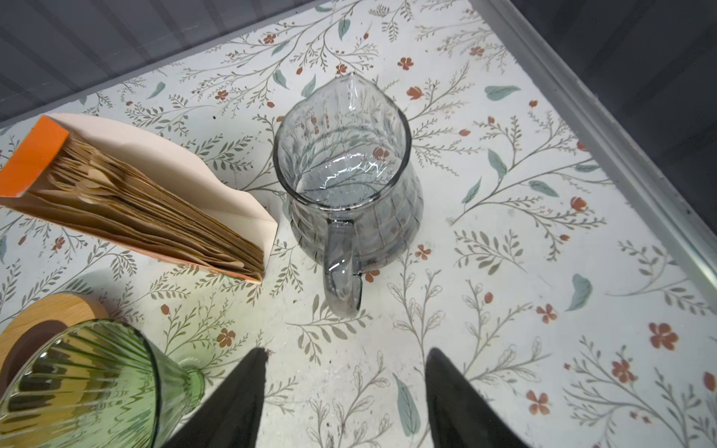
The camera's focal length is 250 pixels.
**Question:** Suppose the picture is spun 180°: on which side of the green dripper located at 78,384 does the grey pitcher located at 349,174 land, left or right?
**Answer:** left

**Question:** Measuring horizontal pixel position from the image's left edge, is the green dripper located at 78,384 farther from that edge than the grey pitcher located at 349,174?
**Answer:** no

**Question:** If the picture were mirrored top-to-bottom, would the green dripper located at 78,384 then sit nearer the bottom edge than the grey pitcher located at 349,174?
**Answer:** no

